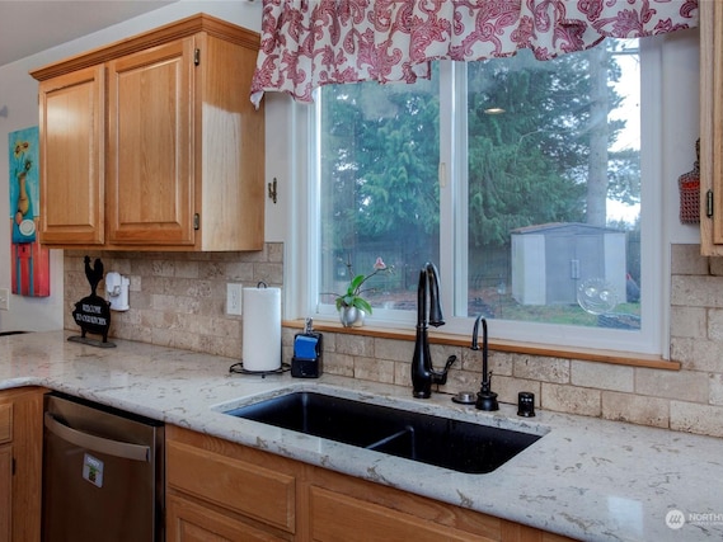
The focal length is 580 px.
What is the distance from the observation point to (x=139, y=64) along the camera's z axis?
2.16 metres

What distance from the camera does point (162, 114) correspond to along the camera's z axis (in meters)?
2.10

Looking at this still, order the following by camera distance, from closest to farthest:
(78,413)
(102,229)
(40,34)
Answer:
(78,413) → (102,229) → (40,34)

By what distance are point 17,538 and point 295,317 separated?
1.23 meters

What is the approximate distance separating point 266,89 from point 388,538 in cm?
150

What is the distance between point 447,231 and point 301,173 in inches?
25.4

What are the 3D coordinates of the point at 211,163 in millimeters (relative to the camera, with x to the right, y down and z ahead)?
(-529, -381, 2022)

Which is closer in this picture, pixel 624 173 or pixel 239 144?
pixel 624 173

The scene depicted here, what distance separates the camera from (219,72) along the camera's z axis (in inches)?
80.2

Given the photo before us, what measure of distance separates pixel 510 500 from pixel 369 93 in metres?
1.48

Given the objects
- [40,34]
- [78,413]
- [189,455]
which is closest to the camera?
[189,455]

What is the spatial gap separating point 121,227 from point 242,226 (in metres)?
0.51

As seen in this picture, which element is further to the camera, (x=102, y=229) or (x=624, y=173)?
(x=102, y=229)

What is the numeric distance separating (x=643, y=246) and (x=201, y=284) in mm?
1684

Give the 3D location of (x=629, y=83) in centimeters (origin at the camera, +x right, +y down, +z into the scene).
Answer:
(72, -50, 155)

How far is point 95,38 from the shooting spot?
9.41 feet

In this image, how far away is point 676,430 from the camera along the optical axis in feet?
4.63

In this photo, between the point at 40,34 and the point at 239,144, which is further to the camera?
the point at 40,34

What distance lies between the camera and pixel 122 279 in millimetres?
2710

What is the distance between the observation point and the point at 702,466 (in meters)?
1.19

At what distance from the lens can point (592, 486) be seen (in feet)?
3.58

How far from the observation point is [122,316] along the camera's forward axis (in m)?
2.75

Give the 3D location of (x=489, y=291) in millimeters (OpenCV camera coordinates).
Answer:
(399, 63, 1798)
